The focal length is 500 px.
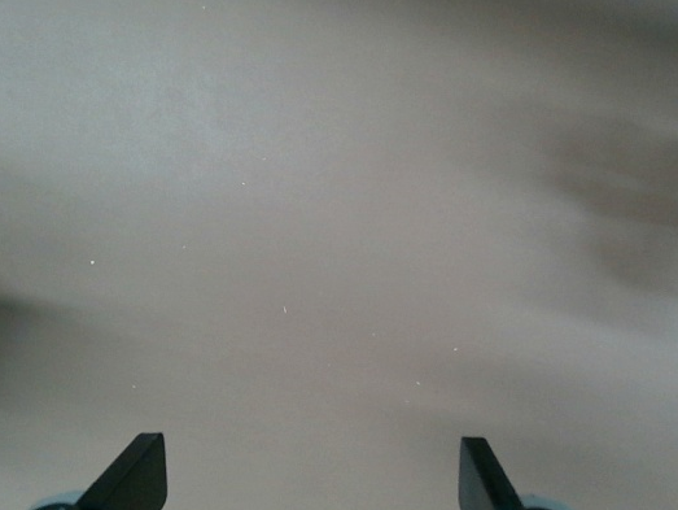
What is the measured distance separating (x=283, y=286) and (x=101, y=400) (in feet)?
0.820

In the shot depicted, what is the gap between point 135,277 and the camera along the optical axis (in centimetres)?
56.1

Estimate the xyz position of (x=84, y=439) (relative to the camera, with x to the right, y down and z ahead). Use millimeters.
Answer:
(-294, 213, 579)

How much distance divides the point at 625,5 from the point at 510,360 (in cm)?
38.9

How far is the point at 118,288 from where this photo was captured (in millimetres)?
563

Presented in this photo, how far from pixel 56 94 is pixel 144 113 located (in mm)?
99

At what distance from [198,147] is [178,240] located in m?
0.104

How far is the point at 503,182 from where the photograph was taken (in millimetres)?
532

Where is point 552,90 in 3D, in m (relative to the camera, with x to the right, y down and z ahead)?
(0.224, -0.173, 0.522)

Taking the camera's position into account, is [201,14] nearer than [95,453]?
Yes

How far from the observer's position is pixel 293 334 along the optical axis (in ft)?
1.825

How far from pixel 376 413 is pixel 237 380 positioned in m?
0.160

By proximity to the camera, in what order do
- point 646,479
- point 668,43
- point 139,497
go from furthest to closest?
point 646,479
point 668,43
point 139,497

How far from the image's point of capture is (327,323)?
55.3 centimetres

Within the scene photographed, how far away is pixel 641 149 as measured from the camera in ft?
1.710

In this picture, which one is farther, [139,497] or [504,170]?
[504,170]

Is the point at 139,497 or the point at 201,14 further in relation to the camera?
the point at 201,14

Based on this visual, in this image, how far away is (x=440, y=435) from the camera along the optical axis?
55.6cm

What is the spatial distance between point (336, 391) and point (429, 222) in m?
0.213

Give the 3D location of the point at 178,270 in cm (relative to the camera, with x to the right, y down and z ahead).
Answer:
(-17.8, 1.7, 55.8)

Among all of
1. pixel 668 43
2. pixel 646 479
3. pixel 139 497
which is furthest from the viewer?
pixel 646 479

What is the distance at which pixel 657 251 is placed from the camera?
52.8cm

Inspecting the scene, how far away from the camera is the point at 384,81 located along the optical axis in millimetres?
531
